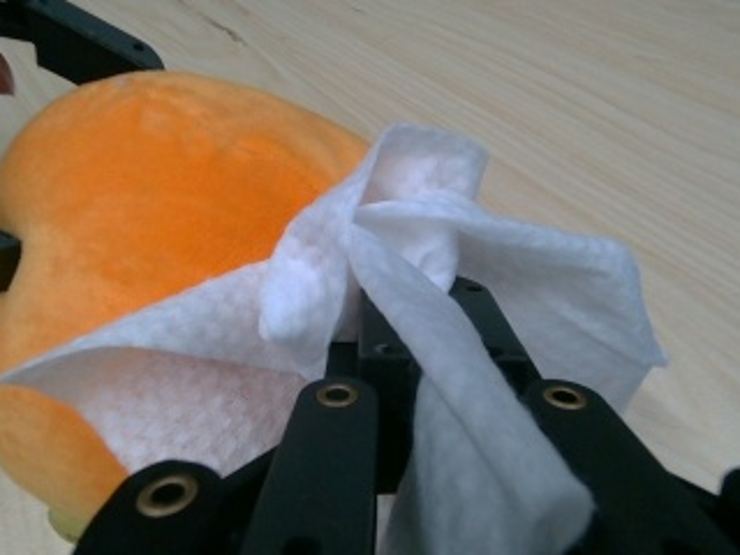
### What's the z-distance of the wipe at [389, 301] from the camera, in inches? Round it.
3

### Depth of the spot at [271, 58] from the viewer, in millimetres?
312

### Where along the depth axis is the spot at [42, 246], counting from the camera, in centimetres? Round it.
11

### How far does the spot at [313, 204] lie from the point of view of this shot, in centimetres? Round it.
10

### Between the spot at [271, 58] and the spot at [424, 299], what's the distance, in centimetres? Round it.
27

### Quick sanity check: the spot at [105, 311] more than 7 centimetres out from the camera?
Yes

